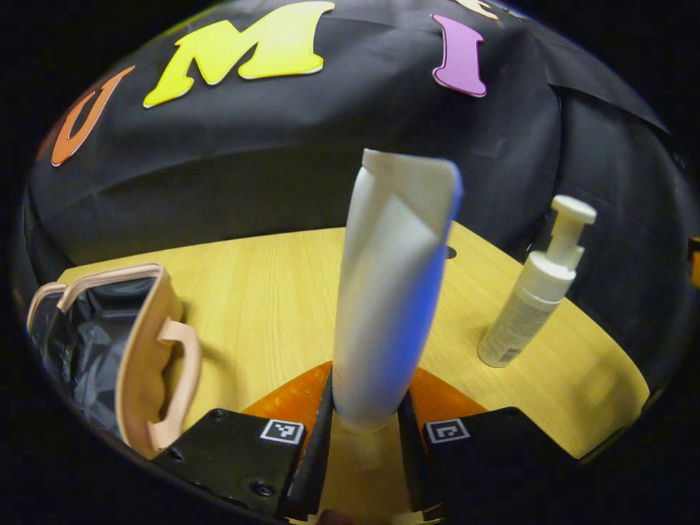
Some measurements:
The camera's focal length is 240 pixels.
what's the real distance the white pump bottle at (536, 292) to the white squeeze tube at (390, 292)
5.4 inches
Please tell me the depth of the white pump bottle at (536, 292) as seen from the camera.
4.9 inches
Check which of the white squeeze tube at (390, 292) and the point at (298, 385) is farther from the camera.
the point at (298, 385)
